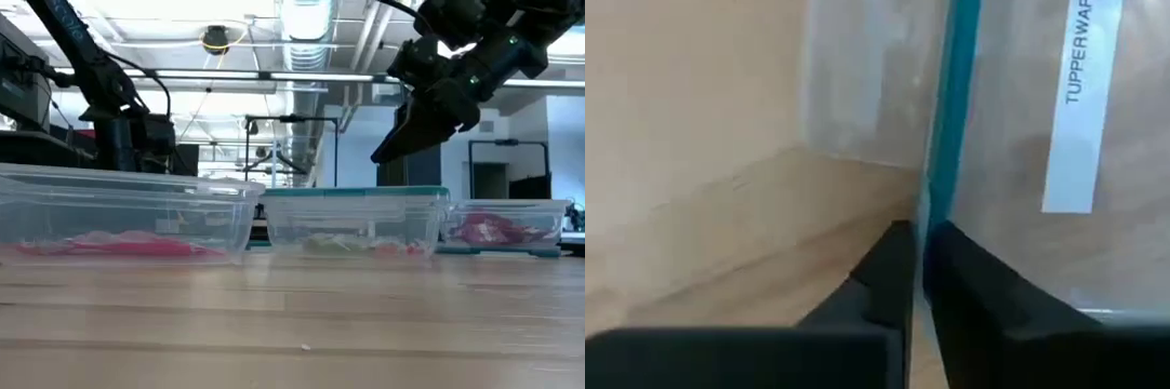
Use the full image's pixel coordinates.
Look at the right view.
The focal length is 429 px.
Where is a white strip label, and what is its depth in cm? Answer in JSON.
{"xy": [1086, 61], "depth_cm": 9.2}
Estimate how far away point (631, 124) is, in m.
0.092
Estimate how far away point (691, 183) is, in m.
0.096
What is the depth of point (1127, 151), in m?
0.097
